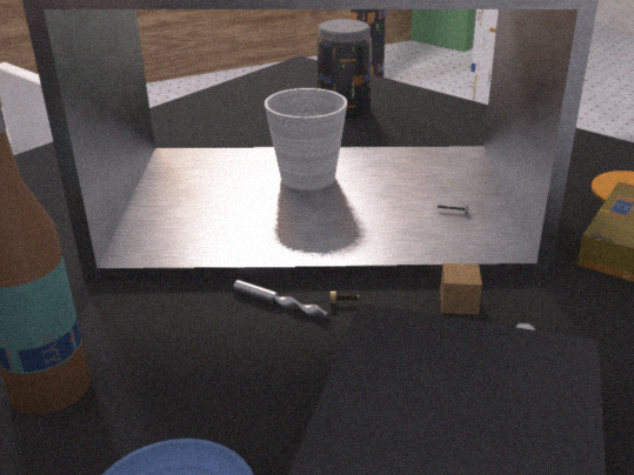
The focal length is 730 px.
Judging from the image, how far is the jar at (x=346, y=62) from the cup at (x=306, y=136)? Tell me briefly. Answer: 10.4 in or so.
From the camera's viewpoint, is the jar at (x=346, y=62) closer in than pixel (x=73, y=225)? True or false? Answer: false
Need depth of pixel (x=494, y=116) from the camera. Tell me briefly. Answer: Maybe 33.8 in.
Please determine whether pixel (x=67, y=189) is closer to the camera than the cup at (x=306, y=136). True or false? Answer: true
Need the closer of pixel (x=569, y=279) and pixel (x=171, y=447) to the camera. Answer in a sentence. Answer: Pretty sure it's pixel (x=171, y=447).
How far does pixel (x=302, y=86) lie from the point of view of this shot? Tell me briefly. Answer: Approximately 45.9 in.
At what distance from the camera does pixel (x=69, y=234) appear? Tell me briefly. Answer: 30.7 in or so.
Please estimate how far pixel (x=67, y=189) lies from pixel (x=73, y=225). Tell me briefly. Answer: Just about 1.4 in.
